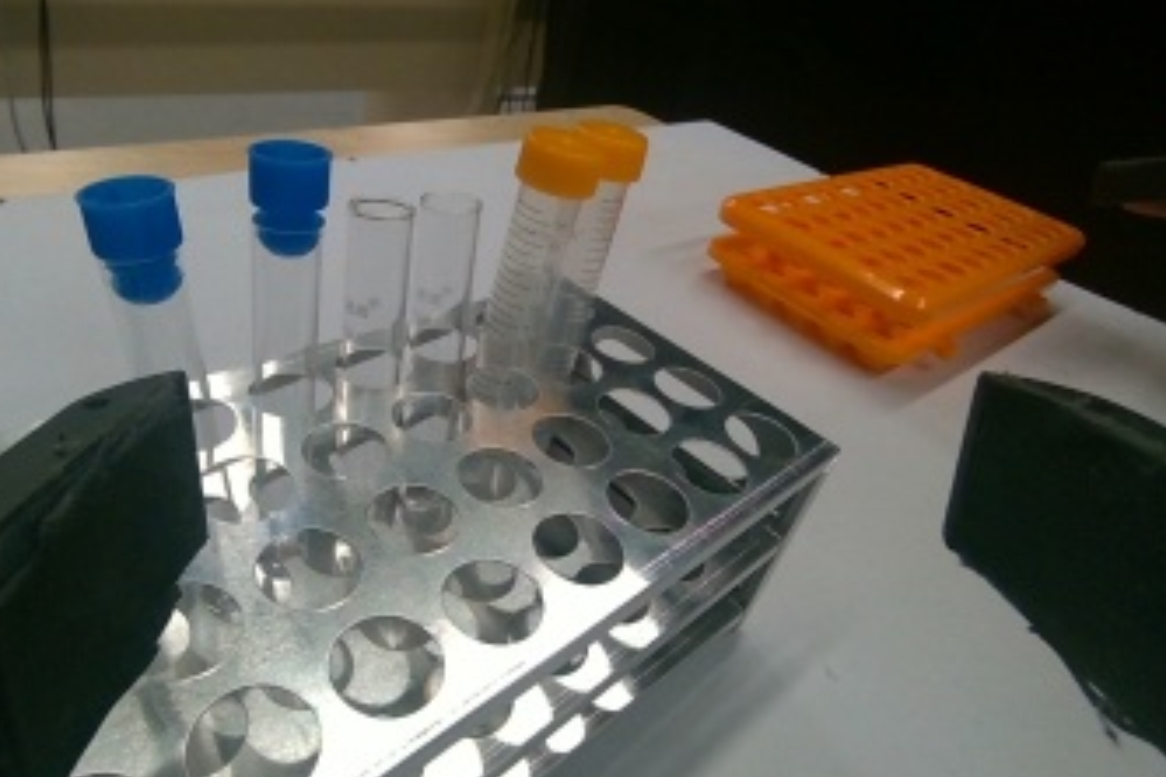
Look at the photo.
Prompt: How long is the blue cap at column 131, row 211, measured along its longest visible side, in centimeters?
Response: My estimate is 2.3 centimeters.

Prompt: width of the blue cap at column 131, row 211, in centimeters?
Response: Probably around 1.4 centimeters.

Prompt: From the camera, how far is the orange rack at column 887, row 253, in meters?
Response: It's about 0.393 meters away.

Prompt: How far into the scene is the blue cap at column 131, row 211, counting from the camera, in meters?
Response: 0.126 meters or so.

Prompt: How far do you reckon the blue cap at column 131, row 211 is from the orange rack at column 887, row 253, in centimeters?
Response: It comes to 37.9 centimeters.

